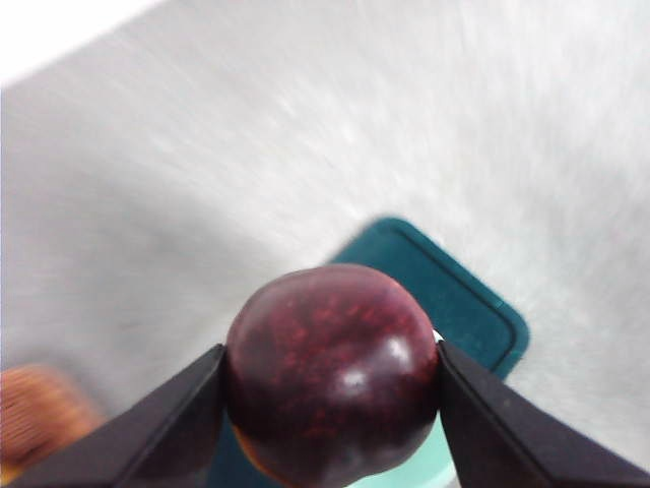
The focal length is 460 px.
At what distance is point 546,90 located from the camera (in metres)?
0.500

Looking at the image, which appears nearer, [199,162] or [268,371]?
[268,371]

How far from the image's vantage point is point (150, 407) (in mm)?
89

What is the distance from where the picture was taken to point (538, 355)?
37.2 cm

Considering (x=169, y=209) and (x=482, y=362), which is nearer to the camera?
(x=482, y=362)

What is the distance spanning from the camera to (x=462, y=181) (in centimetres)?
44.0

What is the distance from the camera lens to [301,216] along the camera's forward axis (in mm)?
411

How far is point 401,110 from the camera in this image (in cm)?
47.2

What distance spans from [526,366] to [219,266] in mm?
260

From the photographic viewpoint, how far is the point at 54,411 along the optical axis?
26.9 centimetres

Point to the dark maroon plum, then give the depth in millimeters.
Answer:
(332, 371), 100 millimeters

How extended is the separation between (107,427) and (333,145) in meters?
0.388

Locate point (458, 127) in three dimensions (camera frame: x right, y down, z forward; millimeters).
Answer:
(127, -118, 468)

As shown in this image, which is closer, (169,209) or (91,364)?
(91,364)

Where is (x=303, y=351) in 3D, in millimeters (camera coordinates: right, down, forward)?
(-6, 23, 101)

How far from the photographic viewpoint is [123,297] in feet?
1.201

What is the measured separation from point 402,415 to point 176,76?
45.3 centimetres

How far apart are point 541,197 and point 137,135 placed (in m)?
0.384
